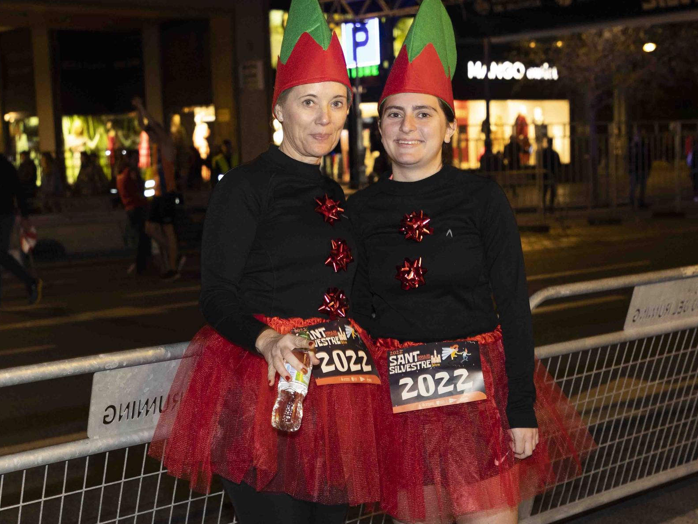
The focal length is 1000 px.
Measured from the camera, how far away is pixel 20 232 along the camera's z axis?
479 inches

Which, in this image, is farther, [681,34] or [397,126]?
[681,34]

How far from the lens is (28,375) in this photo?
102 inches

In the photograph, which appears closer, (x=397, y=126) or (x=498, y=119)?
(x=397, y=126)

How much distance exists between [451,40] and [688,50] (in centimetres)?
3629

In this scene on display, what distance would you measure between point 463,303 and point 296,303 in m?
0.53

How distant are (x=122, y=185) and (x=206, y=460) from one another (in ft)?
40.4

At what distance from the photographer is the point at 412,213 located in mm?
2833

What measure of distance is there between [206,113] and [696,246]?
15.7 meters

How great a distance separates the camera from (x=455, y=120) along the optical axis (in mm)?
2942

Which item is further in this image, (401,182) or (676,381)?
(676,381)

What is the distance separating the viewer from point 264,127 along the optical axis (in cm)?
2679

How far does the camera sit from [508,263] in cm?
279

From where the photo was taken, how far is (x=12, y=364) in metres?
8.71

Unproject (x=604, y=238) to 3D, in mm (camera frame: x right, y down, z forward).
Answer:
(4711, -436, 18357)

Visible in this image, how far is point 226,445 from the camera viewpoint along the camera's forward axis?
8.35 ft

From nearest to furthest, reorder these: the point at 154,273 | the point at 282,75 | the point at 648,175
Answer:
the point at 282,75
the point at 154,273
the point at 648,175

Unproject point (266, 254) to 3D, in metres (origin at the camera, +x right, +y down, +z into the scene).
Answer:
(-0.21, -0.02, 2.57)

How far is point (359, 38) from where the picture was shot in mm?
22367

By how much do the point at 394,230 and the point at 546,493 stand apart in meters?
2.46

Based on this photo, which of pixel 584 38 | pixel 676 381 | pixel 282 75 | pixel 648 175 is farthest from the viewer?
pixel 584 38

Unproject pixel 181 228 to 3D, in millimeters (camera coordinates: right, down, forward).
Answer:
(-3174, -641, 19074)

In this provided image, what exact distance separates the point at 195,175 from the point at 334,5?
5.33 metres
